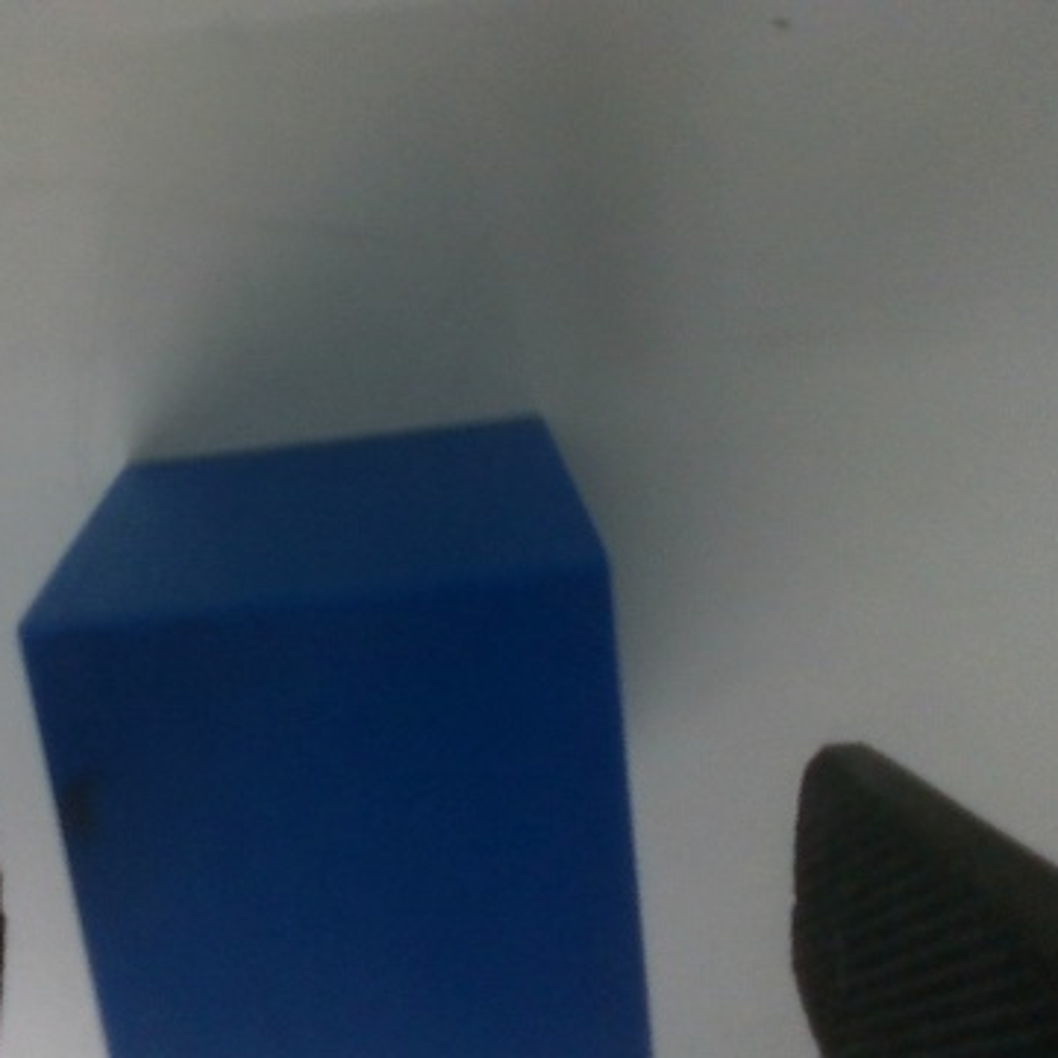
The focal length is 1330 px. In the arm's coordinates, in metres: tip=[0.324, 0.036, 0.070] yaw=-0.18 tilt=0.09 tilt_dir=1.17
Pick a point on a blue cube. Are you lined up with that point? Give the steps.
Blue cube: at (339, 733)
Where the gripper would land: (401, 848)
Offset right in the image ≈ -0.005 m
Offset up in the image ≈ 0.012 m
Image right, in the arm's axes = (cos(yaw), sin(yaw)) = (cos(-0.18), sin(-0.18)) = (0.984, -0.179)
Image up, in the arm's axes = (-sin(yaw), cos(yaw)) = (0.179, 0.984)
Move = offset right × image right + offset up × image up = -0.005 × (0.984, -0.179) + 0.012 × (0.179, 0.984) = (-0.003, 0.013) m
Goal = tip + move = (0.324, 0.036) + (-0.003, 0.013) = (0.321, 0.049) m
Distance to move = √((-0.003)² + 0.013²) = 0.013 m
Lined up (within 0.02 m)? 0.013 < 0.02, so yes
